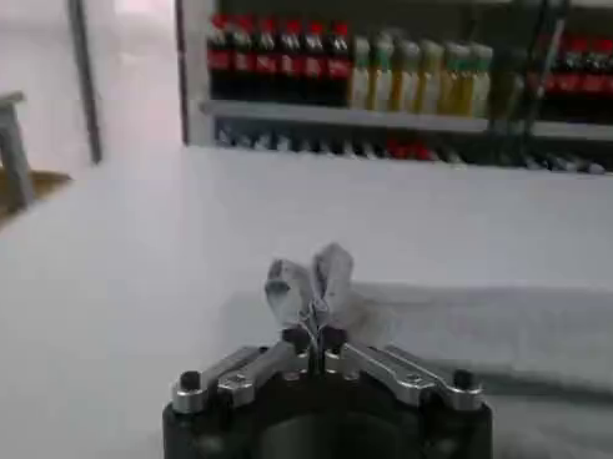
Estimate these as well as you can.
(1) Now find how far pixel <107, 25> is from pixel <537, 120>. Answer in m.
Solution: 1.72 meters
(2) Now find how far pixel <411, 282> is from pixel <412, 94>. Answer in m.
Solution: 1.09 meters
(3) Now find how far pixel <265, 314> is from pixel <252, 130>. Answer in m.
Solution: 1.32 meters
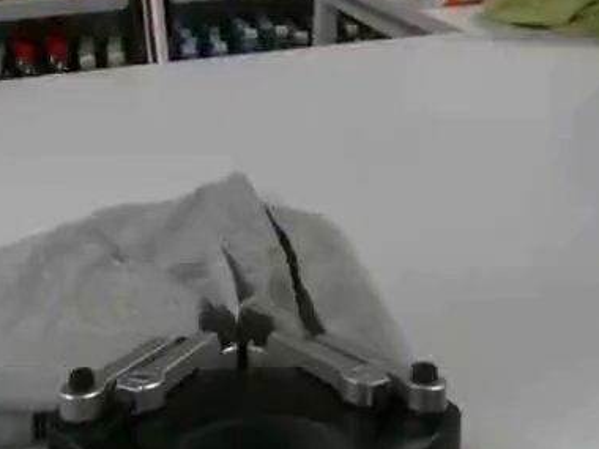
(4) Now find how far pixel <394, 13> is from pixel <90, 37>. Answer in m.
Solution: 0.88 meters
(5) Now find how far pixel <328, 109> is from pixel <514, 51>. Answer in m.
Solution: 0.27 meters
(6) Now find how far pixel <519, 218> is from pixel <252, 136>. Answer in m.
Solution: 0.20 meters
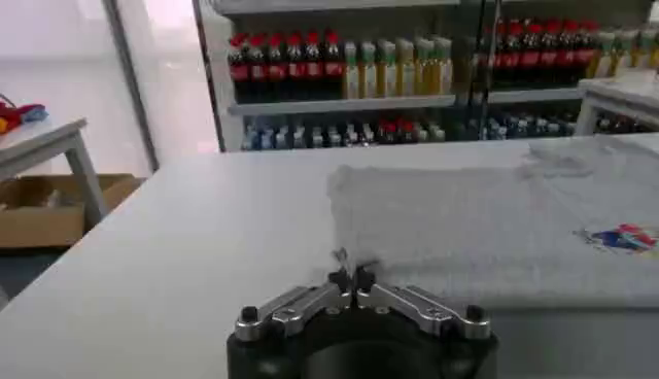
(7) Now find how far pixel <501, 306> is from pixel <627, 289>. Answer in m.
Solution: 0.11 meters
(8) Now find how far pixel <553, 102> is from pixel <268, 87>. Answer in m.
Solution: 1.26 meters
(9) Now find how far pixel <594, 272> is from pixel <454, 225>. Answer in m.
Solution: 0.13 meters
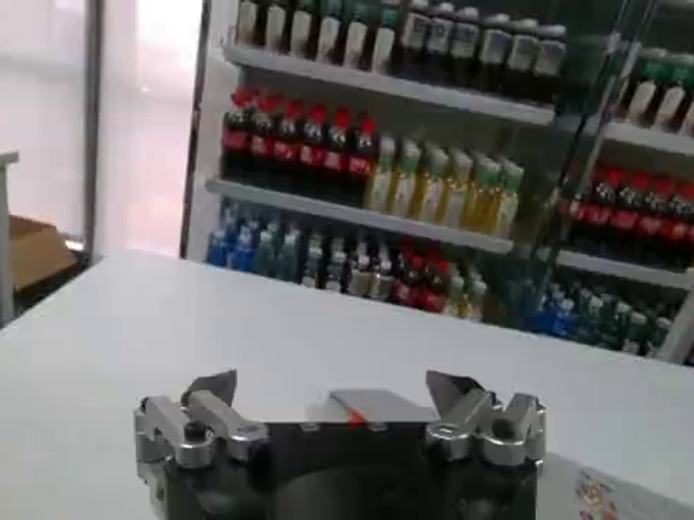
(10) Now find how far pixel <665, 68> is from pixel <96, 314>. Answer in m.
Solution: 1.47 meters
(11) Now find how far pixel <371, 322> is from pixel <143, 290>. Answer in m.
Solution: 0.27 meters
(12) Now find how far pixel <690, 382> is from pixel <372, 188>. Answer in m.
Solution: 0.88 meters
